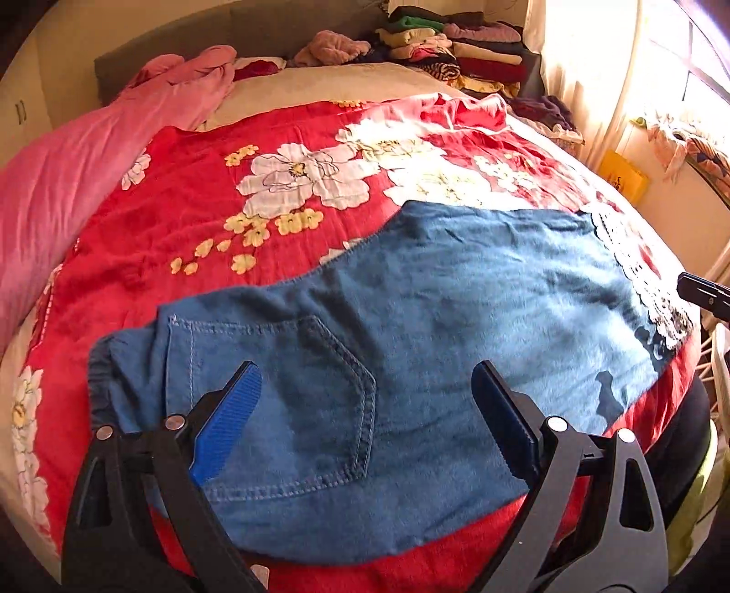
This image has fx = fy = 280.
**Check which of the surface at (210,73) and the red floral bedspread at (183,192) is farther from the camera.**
surface at (210,73)

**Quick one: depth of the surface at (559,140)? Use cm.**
106.4

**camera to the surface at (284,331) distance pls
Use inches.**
6.6

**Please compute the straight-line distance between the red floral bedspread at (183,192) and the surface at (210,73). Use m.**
1.179

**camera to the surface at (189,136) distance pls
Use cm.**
43.5

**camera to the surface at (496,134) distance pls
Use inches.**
16.7

